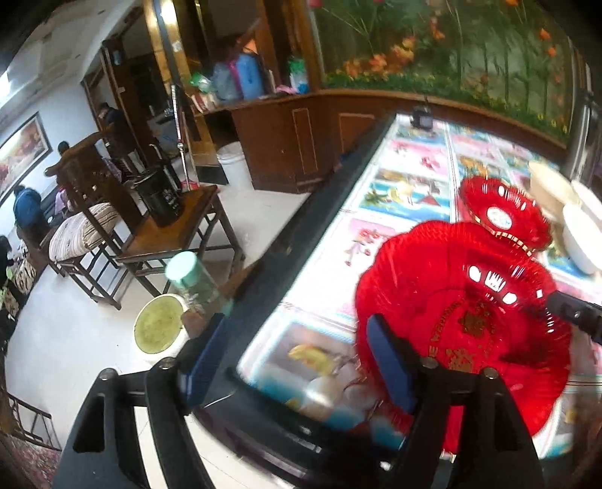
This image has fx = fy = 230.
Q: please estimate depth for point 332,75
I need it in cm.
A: 110.2
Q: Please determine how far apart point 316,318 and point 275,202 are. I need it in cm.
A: 151.5
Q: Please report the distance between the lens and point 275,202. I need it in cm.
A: 163.4
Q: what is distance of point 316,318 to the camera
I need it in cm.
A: 19.1
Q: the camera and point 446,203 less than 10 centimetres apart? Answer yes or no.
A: no
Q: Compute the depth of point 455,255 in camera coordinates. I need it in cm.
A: 18.5
